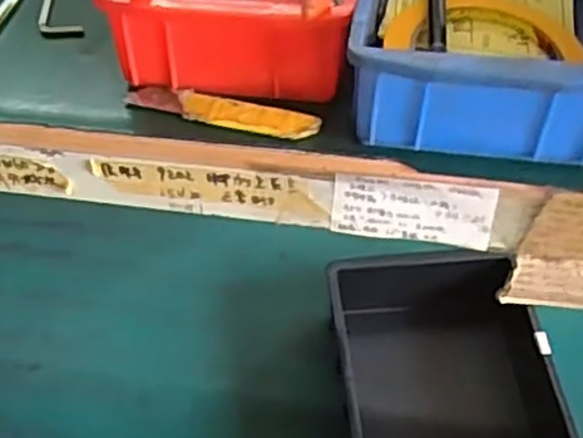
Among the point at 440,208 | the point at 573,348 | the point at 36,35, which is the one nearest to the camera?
the point at 440,208

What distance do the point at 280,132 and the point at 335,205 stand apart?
0.170ft

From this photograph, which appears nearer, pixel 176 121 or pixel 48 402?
pixel 176 121

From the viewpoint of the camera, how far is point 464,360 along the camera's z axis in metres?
0.79

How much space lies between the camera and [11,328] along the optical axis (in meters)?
0.87

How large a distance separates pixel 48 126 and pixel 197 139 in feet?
0.28

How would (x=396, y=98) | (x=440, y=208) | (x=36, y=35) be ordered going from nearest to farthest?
(x=396, y=98)
(x=440, y=208)
(x=36, y=35)

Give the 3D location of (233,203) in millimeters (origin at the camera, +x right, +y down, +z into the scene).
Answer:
(-33, -8, 430)

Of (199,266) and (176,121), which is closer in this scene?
(176,121)

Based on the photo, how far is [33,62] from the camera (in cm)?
44.7

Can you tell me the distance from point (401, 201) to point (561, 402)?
394mm

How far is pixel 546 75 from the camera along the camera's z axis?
1.137 ft

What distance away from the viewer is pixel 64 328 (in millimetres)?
879

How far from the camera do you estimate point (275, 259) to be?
928 millimetres

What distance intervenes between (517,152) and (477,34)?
0.09 metres

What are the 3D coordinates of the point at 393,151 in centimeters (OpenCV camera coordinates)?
(5.1, -3.4, 39.6)

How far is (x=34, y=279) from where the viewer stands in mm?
917

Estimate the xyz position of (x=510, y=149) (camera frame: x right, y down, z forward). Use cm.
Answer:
(10.7, -3.3, 38.2)

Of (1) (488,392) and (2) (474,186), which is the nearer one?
(2) (474,186)

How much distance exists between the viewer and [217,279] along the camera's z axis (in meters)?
0.92

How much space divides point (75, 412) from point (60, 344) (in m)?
0.10

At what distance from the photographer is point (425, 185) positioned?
394mm

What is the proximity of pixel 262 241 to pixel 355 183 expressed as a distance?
0.55 metres
